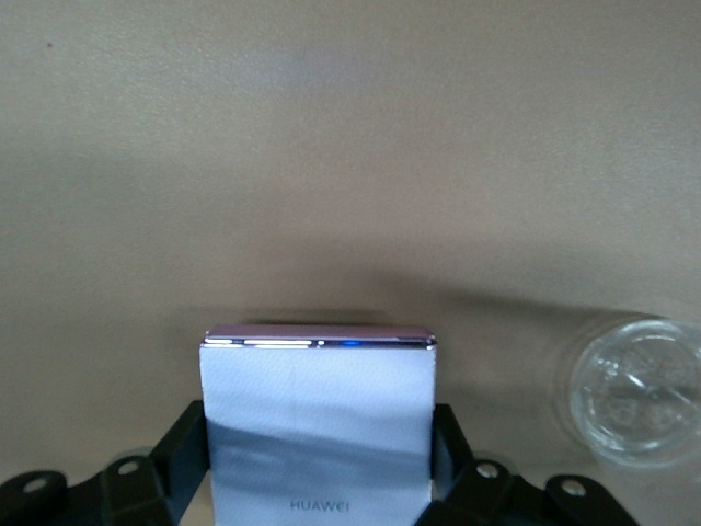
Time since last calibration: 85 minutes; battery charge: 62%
Operator: How far from the spot at 433,447 is the phone @ 318,422 (metres)?
Robot: Looks like 0.039 m.
Operator: How much distance separates the camera from the phone @ 318,422 (metres)?
Robot: About 0.136 m from the camera.
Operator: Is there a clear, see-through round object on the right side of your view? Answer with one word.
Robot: Yes
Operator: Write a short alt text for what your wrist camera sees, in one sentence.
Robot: A black gripper holds a pale Huawei device above a plain beige surface, with a clear round glass object to the right.
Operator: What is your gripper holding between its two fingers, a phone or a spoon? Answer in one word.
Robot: Phone
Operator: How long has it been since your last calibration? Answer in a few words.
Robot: 85 minutes
Operator: Can you tell how far the spot at 674,60 is from the camera (metres)?
Robot: 0.143 m or so.
